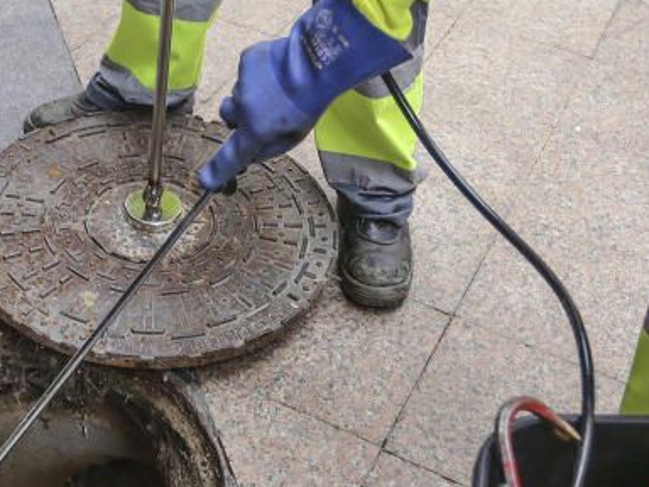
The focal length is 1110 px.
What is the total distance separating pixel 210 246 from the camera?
2558mm

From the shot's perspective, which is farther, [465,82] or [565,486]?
[465,82]

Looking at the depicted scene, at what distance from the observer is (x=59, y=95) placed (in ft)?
9.95

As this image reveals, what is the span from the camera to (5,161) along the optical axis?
8.84 feet

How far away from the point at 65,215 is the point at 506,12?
180 centimetres

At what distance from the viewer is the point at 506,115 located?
3241 mm

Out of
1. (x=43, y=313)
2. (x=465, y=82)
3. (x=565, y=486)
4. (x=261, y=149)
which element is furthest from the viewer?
(x=465, y=82)

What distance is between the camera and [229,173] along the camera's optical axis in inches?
72.9

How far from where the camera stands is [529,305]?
8.72 ft

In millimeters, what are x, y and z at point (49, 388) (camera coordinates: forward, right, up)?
(2162, -525, -274)

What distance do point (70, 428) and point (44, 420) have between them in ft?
0.19

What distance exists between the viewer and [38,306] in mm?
2343

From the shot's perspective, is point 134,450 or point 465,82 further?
point 465,82

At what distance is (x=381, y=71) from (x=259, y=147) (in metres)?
0.25

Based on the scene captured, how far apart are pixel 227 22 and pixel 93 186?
982 millimetres

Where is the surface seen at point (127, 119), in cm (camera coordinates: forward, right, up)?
(286, -51, 32)

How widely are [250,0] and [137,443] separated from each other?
1646 millimetres

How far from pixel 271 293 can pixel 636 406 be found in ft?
3.02

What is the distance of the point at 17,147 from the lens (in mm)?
2738

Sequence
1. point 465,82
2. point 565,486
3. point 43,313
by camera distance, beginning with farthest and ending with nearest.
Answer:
point 465,82
point 43,313
point 565,486

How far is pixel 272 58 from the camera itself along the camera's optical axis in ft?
5.69

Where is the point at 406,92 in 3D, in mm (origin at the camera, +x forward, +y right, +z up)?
(2621, 195, 361)
